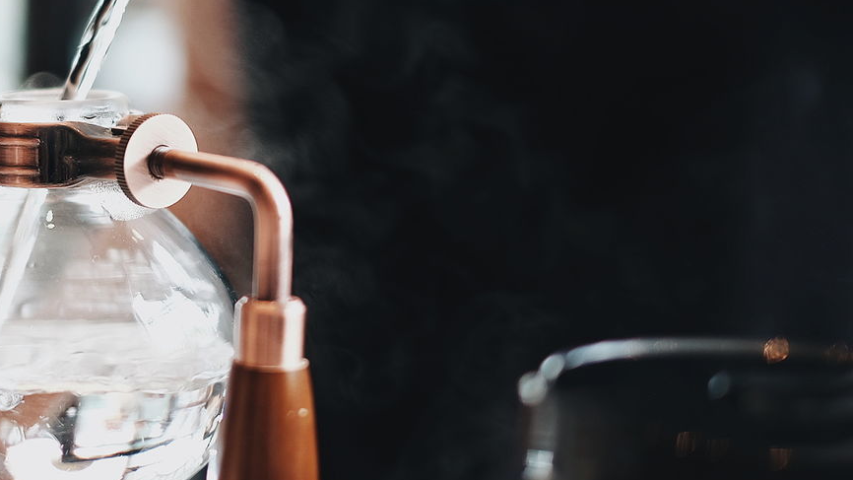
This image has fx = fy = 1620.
Q: How wide does the copper tube seen at (x=257, y=199) measure (inches)?
A: 0.4in
Q: How far back from the lens is the copper tube seen at (x=257, y=199) (inches)?
A: 16.7in
Q: Let me know the depth of the glass carafe seen at (x=59, y=341). [inches]
A: 18.4in
